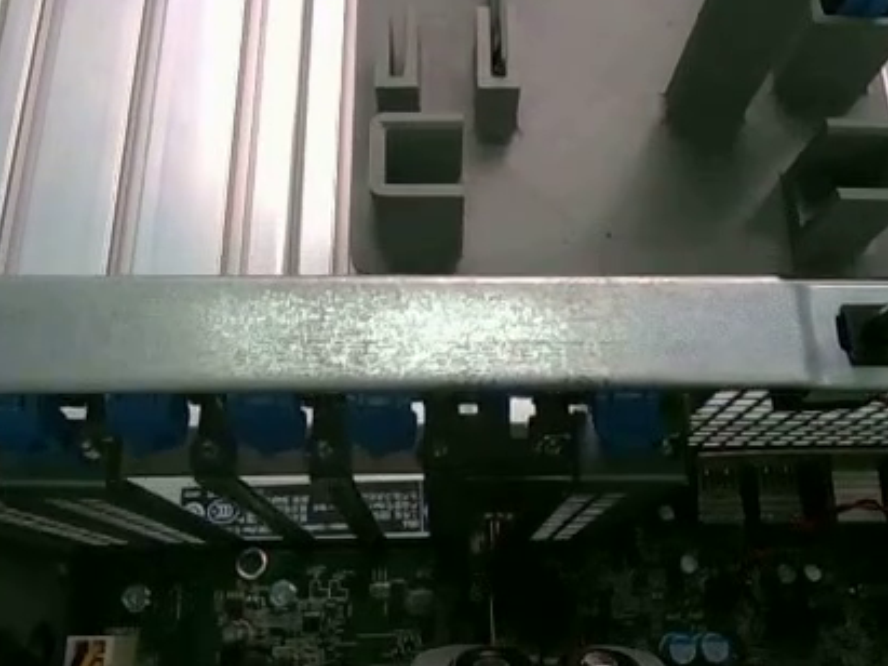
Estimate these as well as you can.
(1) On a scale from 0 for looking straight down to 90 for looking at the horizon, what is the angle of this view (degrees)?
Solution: 20
